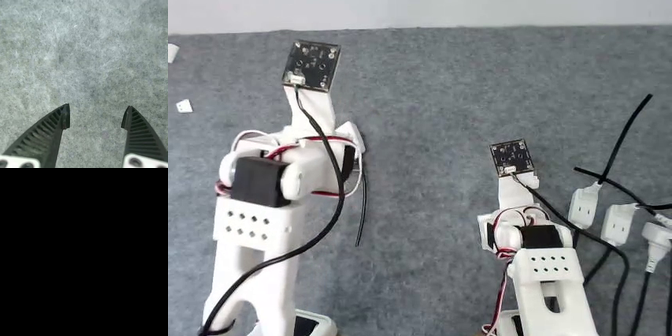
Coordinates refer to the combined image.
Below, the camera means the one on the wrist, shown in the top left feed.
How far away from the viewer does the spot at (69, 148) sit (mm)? 162 mm
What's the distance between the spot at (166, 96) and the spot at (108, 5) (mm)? 109 mm
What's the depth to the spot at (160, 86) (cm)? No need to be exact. 17 cm
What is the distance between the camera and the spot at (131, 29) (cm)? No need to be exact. 16 cm
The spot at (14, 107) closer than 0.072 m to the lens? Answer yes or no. no
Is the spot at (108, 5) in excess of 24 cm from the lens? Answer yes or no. no
